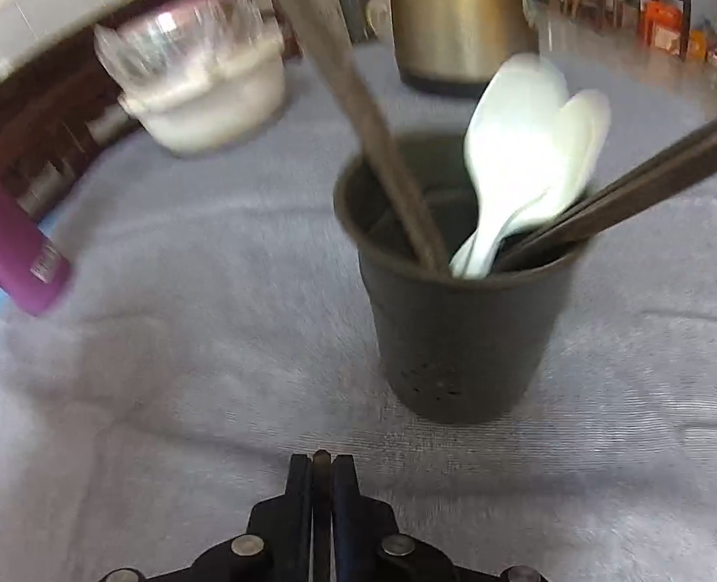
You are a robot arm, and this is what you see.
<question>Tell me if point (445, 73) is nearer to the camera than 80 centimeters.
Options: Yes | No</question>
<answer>Yes</answer>
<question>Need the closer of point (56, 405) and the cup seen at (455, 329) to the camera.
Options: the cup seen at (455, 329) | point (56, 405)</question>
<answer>the cup seen at (455, 329)</answer>
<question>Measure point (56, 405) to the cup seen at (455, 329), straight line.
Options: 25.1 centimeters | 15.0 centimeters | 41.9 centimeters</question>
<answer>25.1 centimeters</answer>
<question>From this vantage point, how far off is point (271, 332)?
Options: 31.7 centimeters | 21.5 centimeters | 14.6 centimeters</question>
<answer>21.5 centimeters</answer>
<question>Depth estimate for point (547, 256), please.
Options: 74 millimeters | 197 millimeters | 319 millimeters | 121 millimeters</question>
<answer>121 millimeters</answer>
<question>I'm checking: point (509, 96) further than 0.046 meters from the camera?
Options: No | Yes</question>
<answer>Yes</answer>
